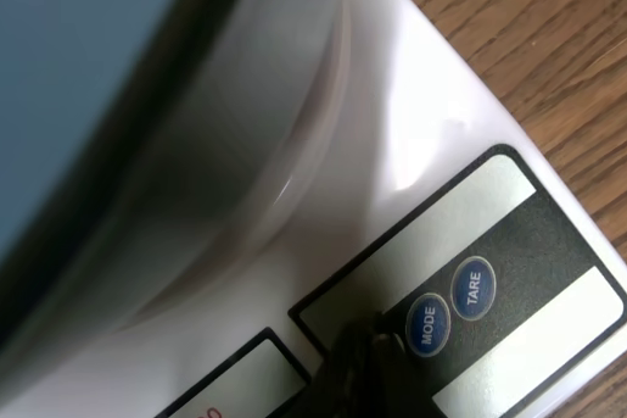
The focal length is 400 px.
To bring the round blue MODE button seen at (x=427, y=325) to the middle of the view, should the viewport pan left or right? Format: JSON
Answer:
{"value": "right"}
Would pulling the round blue MODE button seen at (x=427, y=325) to the left bring it closer to the centre of the photo? Format: JSON
Answer:
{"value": "yes"}
